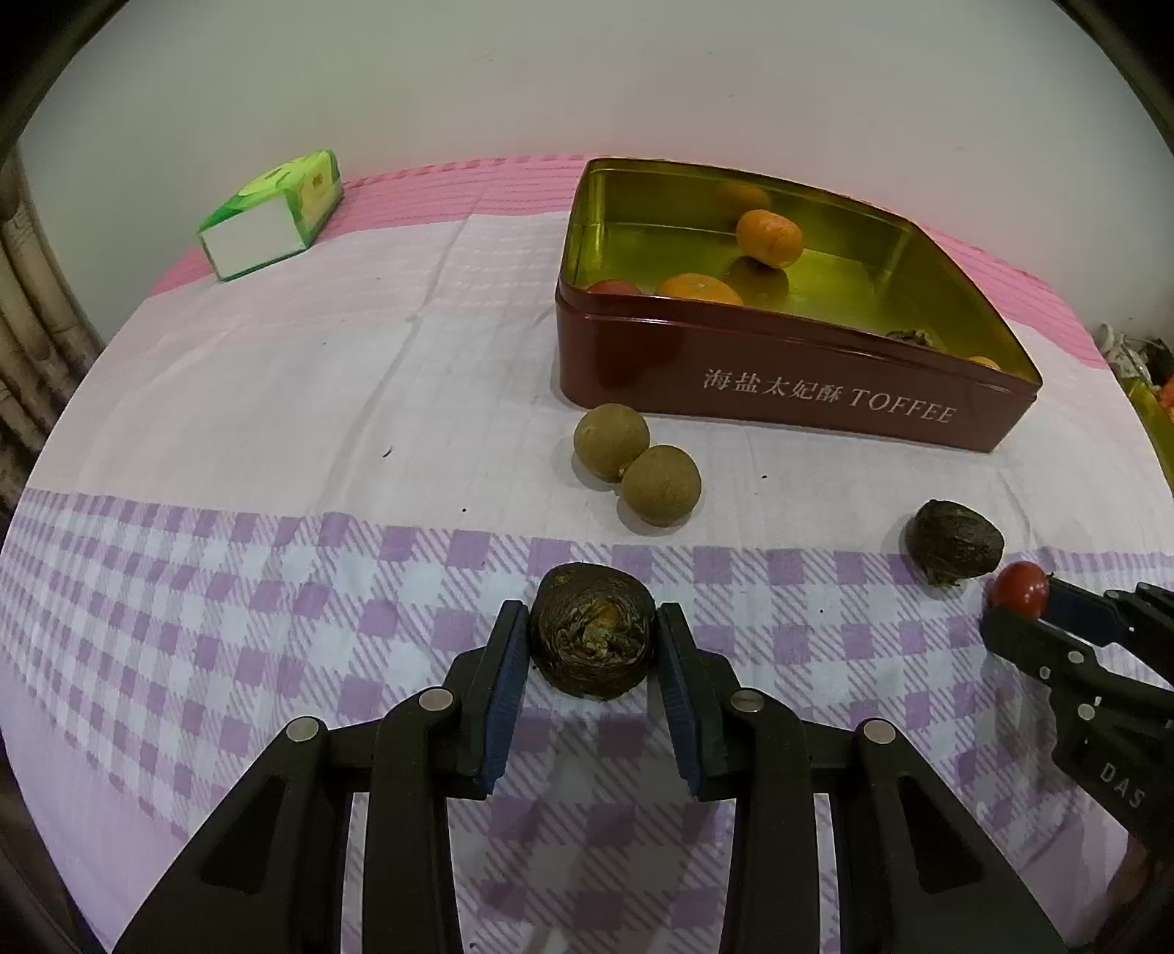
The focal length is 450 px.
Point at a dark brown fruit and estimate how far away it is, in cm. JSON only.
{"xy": [593, 614], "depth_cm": 10.8}
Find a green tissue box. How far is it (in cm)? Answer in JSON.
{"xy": [279, 213], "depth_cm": 23.5}
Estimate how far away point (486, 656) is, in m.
0.093
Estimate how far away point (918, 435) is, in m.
0.165
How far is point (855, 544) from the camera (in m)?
0.142
